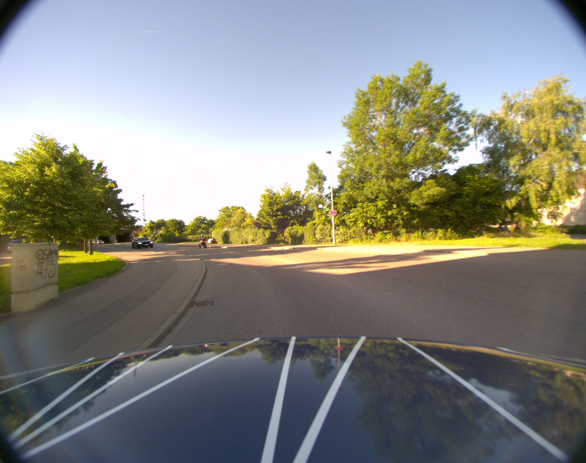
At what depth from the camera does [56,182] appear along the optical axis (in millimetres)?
11171

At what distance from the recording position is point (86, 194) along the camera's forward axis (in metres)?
13.0

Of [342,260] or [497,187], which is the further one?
[497,187]

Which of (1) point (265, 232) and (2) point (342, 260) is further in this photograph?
(1) point (265, 232)

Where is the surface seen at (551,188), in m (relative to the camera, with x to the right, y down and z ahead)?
(21.43, -3.77, 17.13)

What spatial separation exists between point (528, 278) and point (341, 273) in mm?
5088

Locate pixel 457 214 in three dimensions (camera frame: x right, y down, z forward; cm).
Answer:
(1396, -165, 1759)

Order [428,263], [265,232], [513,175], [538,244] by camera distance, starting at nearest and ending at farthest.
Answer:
[428,263] < [538,244] < [513,175] < [265,232]

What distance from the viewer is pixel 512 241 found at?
43.4 feet

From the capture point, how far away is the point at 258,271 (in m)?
9.04

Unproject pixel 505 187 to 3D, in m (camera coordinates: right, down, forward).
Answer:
(17.85, -3.89, 17.36)

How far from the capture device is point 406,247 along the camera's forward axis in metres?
14.5

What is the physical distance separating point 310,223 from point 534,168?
56.7ft

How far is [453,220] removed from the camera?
18.0 m

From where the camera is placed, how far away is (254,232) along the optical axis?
27.4m

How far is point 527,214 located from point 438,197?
9.60 metres

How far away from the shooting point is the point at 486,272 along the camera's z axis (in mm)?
6434

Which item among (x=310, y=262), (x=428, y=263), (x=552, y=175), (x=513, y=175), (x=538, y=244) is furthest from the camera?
(x=513, y=175)

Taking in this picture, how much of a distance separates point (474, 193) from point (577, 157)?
20.2 feet

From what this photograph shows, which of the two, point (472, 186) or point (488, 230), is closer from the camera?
point (472, 186)

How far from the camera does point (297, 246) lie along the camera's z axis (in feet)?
67.4

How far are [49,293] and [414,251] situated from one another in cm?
1403

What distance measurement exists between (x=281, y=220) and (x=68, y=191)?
1653cm
